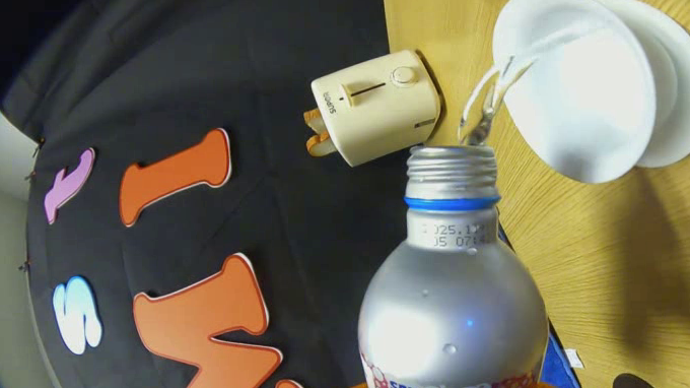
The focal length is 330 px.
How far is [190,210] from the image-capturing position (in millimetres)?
577

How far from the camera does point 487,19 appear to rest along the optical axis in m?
0.21

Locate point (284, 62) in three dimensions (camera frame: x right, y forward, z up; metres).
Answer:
(-0.133, 0.574, 0.285)

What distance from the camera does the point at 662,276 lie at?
106mm

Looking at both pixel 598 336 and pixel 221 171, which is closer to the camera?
pixel 598 336

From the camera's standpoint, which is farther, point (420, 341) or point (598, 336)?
point (598, 336)

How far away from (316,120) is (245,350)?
43.2cm

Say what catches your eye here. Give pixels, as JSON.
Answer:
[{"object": "white saucer", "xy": [684, 81]}, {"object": "white teacup", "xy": [577, 81]}, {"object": "silver water bottle", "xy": [451, 329]}]

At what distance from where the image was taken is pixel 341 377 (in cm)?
45.5

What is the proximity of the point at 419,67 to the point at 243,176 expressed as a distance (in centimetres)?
35.5

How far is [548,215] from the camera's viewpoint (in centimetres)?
23.5

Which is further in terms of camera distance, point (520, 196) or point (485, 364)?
point (520, 196)

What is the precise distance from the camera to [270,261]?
0.55 metres

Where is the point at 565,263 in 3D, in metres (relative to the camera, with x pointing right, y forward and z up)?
(0.187, 0.224, -0.063)

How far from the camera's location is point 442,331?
0.07 m

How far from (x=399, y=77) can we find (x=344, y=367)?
495 mm

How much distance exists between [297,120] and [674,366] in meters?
0.61

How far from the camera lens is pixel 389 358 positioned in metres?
0.08
